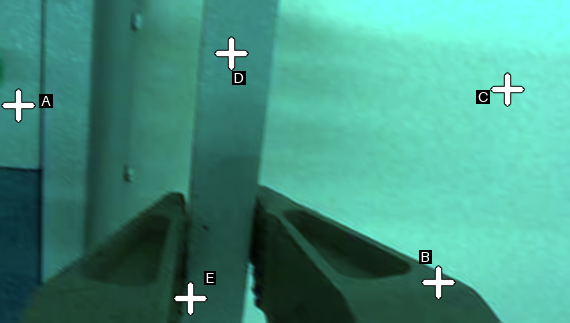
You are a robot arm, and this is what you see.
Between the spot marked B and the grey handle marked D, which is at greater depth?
grey handle marked D
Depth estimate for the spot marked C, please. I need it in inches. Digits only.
7.7
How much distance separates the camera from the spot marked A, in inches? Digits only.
4.5
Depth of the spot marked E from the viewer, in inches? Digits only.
5.2
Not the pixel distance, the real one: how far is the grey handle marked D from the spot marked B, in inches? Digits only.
2.1
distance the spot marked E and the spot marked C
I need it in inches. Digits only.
4.8
